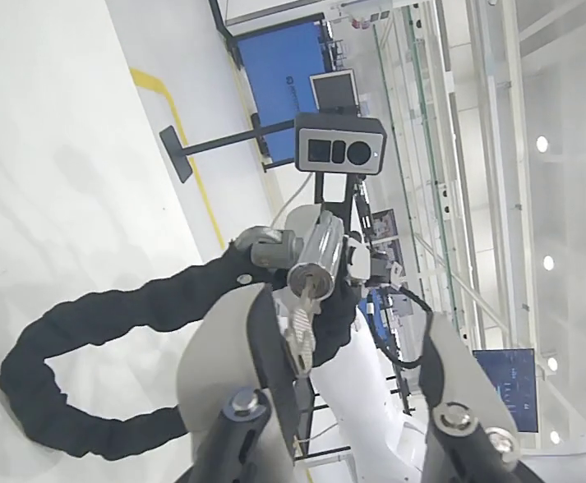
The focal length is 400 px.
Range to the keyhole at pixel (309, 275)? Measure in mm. around 153 mm
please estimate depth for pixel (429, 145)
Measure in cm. around 527.9 cm
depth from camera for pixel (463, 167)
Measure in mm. around 5242 mm
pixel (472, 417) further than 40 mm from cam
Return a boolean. true
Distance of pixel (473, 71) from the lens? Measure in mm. around 4992 mm
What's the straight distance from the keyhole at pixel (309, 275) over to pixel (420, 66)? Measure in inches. around 224.4 in
